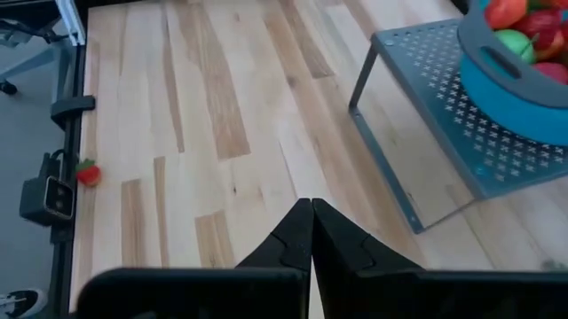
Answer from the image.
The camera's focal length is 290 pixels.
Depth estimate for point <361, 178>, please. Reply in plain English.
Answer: The depth is 396 millimetres.
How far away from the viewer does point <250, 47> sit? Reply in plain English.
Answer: 517 millimetres or so.
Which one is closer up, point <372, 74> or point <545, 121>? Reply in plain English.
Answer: I'd say point <545, 121>.
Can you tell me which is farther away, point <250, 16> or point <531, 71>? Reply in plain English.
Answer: I'd go with point <250, 16>.
